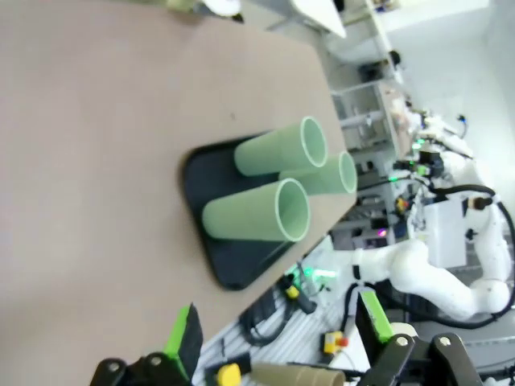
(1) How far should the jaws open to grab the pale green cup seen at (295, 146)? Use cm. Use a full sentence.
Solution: To fit around the pale green cup seen at (295, 146), the fingers should spread 7.1 centimeters.
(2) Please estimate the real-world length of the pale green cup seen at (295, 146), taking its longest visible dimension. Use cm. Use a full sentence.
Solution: Based on the photo, the length of the pale green cup seen at (295, 146) is estimated at 17.1 centimeters.
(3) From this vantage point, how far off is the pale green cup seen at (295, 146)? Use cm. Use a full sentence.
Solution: From where the picture was taken, the pale green cup seen at (295, 146) is about 46.4 centimeters away.
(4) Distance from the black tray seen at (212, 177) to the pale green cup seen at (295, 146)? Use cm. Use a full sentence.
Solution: Measured in 3D, the distance from the pale green cup seen at (295, 146) to the black tray seen at (212, 177) is 15.4 centimeters.
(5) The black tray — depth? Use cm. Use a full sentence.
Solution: Looking through the camera, the black tray is about 50.7 centimeters away.
